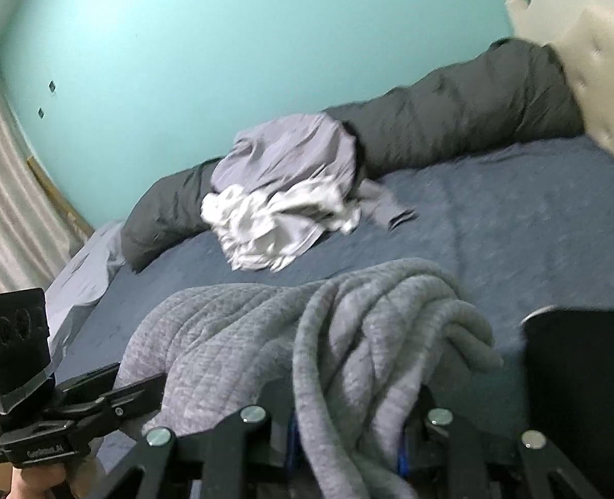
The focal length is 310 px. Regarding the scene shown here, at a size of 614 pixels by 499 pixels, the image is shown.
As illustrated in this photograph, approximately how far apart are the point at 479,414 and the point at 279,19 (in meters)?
1.124

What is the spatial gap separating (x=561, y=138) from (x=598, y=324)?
20.14 inches

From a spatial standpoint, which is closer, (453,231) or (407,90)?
(453,231)

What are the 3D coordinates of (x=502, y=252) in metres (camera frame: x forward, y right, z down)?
(0.409, 0.293, -0.001)

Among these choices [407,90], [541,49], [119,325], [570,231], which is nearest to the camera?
[570,231]

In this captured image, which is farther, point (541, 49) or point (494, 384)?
point (541, 49)

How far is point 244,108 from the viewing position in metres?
1.068

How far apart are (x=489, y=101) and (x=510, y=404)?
0.618 m

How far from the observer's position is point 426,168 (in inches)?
27.63

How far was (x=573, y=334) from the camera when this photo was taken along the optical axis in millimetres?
234

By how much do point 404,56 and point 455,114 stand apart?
0.376m

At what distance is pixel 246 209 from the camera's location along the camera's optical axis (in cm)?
66.9

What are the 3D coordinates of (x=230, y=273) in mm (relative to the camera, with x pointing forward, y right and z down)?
(778, -193, 59)

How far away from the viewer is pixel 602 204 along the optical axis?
33.4 cm

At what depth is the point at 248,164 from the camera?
0.774 meters

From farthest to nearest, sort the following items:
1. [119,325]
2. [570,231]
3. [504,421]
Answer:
[119,325] → [570,231] → [504,421]

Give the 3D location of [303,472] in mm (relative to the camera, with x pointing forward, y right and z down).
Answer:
(73, -3, 62)

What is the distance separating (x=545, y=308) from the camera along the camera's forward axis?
11.78 inches

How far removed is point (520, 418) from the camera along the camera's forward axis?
0.738ft

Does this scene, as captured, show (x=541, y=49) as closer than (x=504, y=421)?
No

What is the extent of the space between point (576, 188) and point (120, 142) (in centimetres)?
171.6

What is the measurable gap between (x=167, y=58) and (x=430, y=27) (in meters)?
0.960

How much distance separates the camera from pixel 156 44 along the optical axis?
37.89 inches
